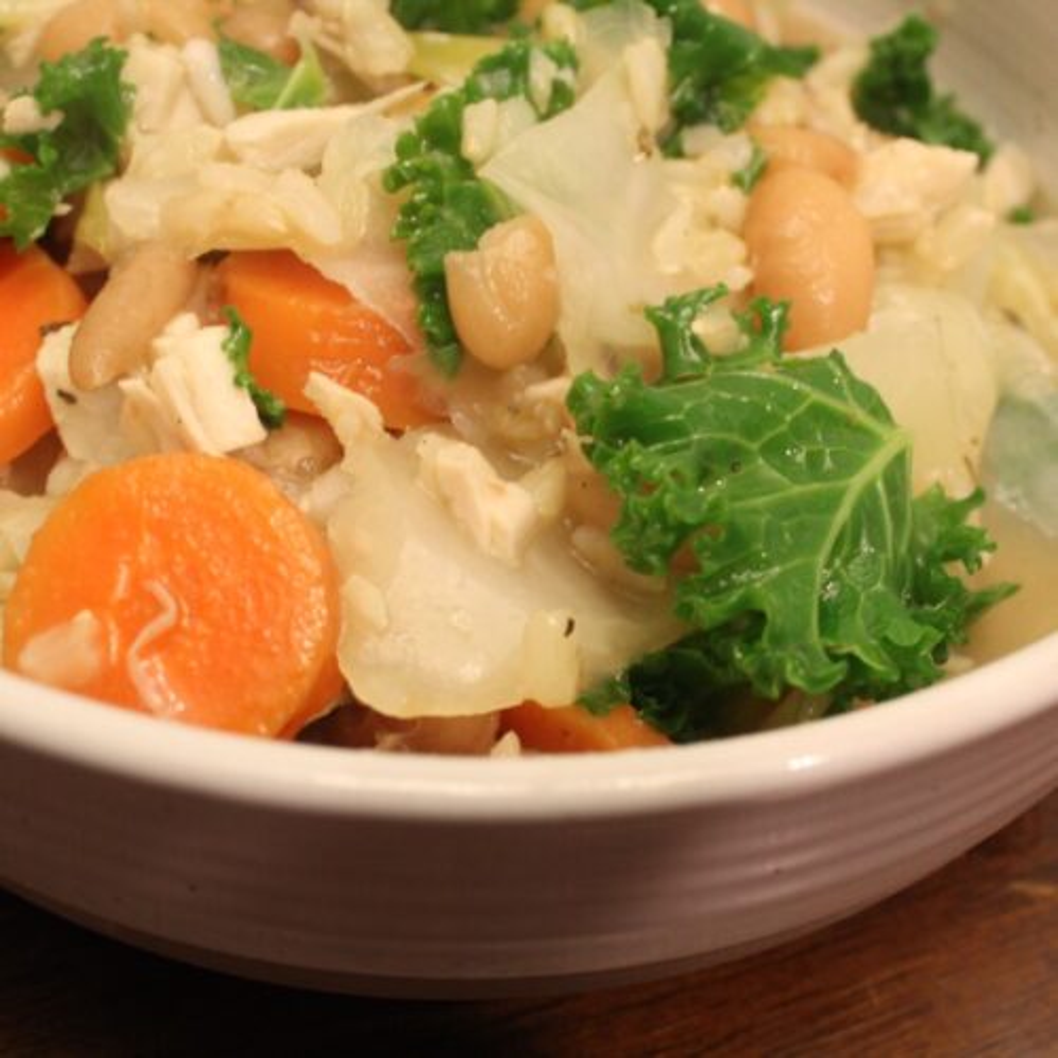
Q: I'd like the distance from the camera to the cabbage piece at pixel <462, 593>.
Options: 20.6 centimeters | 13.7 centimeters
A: 20.6 centimeters
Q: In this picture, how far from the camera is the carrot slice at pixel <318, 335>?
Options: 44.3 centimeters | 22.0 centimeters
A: 22.0 centimeters
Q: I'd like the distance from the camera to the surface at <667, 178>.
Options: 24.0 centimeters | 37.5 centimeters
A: 24.0 centimeters
